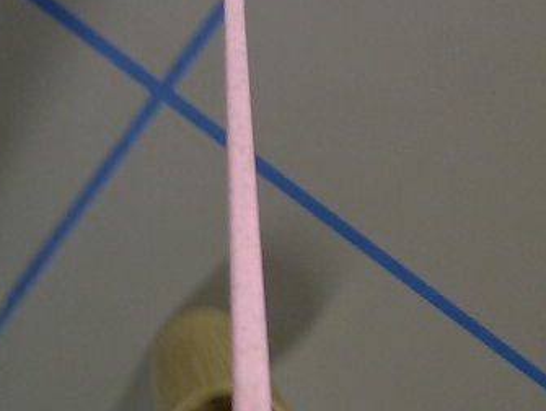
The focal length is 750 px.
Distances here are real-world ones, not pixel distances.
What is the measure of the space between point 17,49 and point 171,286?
191mm

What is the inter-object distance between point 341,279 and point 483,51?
0.18 metres

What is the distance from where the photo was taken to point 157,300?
52.4 centimetres

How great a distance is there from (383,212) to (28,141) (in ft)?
0.81

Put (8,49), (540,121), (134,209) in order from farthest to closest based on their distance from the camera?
(540,121), (134,209), (8,49)

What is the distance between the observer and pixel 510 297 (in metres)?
0.56

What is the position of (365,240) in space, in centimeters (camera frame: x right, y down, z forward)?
(6.4, 2.4, 53.5)

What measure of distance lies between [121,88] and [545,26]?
0.937 ft

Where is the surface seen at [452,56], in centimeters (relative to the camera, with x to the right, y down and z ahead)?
(11.9, -10.0, 52.0)

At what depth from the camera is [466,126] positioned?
1.745 ft

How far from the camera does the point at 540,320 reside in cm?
57.0

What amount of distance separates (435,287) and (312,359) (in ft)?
0.33

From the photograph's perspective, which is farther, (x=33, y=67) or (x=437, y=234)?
(x=437, y=234)

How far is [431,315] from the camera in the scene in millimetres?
553

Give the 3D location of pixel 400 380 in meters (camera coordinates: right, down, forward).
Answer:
(0.091, 0.127, 0.560)

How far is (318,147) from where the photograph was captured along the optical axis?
1.695ft

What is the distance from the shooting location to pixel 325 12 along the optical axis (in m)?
0.50

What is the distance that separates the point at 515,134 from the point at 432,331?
0.490 ft

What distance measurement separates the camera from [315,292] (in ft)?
1.76

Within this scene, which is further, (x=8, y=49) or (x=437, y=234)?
(x=437, y=234)

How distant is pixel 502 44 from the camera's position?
0.53m

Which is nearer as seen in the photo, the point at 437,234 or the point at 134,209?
the point at 134,209

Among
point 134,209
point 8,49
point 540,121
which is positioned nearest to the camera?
point 8,49
